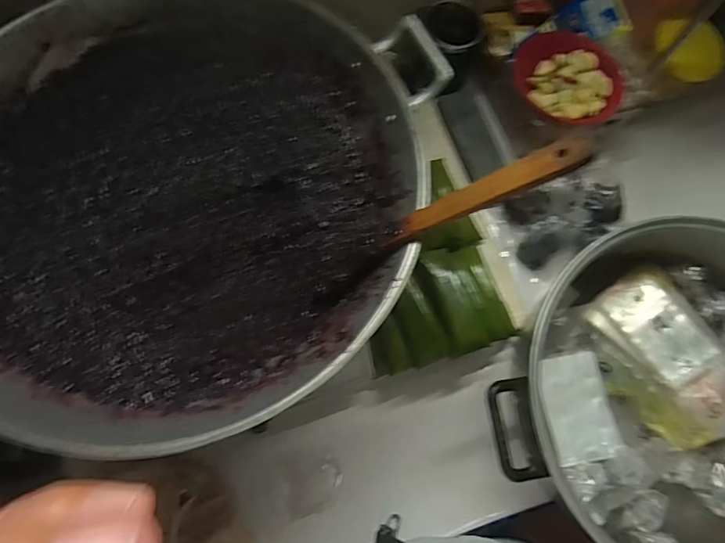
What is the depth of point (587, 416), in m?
0.565
